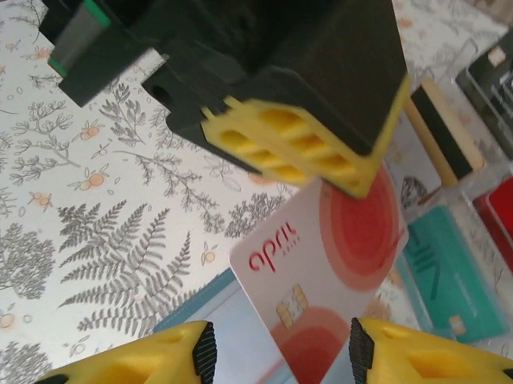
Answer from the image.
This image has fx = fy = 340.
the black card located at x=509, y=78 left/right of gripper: right
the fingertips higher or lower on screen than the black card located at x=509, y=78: lower
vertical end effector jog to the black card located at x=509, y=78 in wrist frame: 5.5 cm up
